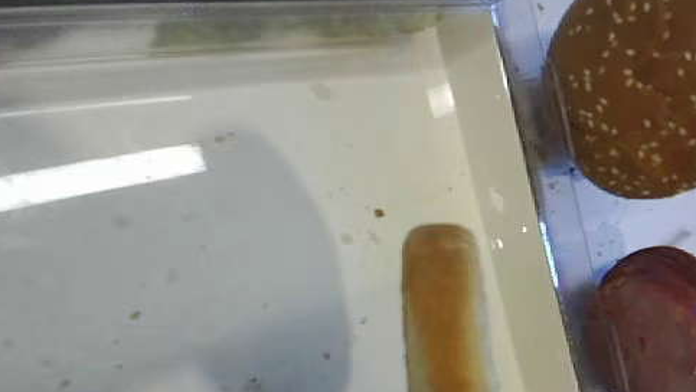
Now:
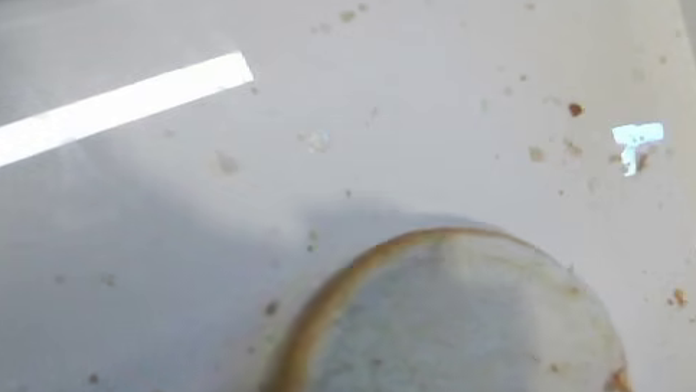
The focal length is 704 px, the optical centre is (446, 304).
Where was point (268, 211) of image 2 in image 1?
[150, 250]
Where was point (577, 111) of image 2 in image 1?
[380, 214]
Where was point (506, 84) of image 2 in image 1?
[330, 191]
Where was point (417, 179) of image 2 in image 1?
[257, 243]
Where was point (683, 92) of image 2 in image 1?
[463, 212]
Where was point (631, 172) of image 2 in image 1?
hidden
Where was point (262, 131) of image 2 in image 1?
[154, 201]
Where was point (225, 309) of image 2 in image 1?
[111, 307]
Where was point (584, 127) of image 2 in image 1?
[385, 225]
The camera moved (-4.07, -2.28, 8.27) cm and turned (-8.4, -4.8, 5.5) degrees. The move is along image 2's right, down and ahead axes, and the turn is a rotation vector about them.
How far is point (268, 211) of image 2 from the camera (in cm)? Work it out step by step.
In image 1: (150, 250)
Lens distortion: small
Corrected for the turn = (150, 250) rotated by (8.4, 4.8, -5.5) degrees = (204, 174)
Parallax in x = 204 − 268 = -64 px
Pixels from centre = 204 − 446 = -242 px
Depth = (focal length × move right − pixels from centre × move ahead) ÷ parallax = (704 × (-4.07) − (-242) × 8.27) ÷ (-64) = (-2865.28 − (-2001.34)) ÷ (-64) = -863.94 ÷ (-64) = 13.5 cm
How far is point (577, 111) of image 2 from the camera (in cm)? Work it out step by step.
In image 1: (380, 214)
Lens distortion: small
Corrected for the turn = (380, 214) rotated by (8.4, 4.8, -5.5) degrees = (425, 111)
Parallax in x = 425 − 577 = -152 px
Pixels from centre = 425 − 446 = -21 px
Depth = (focal length × move right − pixels from centre × move ahead) ÷ parallax = (704 × (-4.07) − (-21) × 8.27) ÷ (-152) = (-2865.28 − (-173.67)) ÷ (-152) = -2691.61 ÷ (-152) = 17.7 cm
